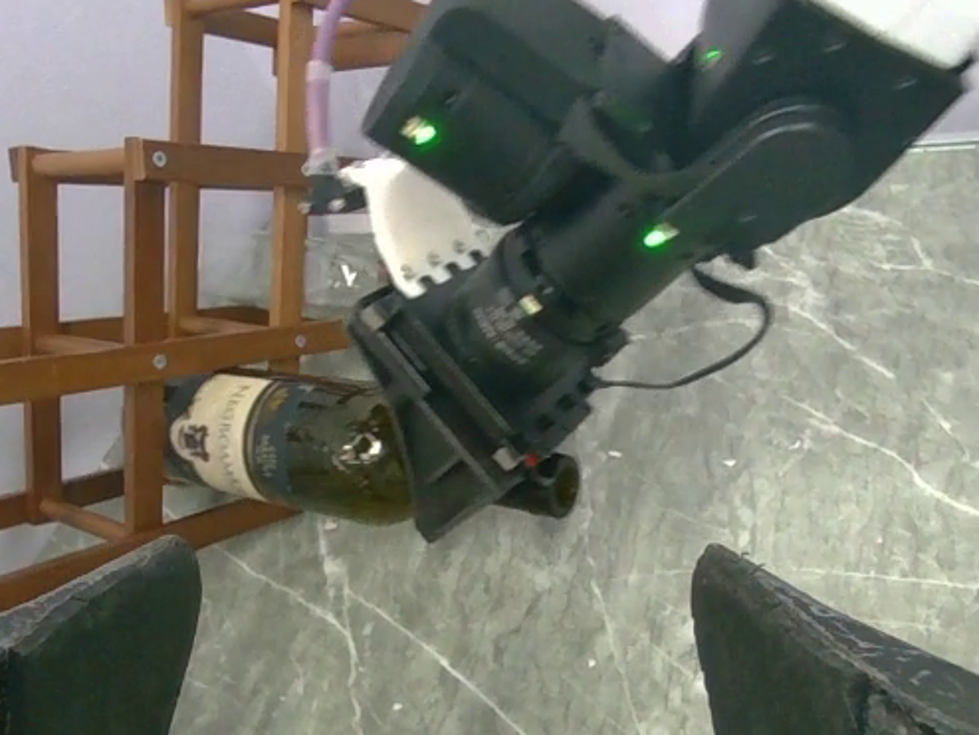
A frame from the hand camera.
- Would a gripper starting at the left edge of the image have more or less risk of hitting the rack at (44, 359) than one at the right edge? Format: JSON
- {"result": "more"}
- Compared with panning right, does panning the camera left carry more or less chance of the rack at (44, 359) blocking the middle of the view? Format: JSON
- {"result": "more"}
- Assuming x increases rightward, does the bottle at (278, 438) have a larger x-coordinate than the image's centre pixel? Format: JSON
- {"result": "no"}
